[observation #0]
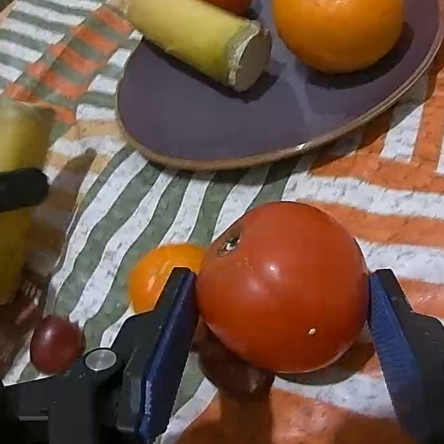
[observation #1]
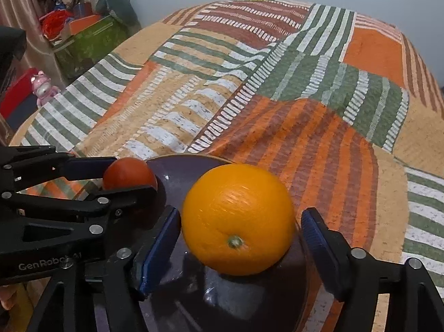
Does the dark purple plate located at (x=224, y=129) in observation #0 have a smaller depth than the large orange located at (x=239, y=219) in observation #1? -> No.
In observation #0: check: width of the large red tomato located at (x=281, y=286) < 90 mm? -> Yes.
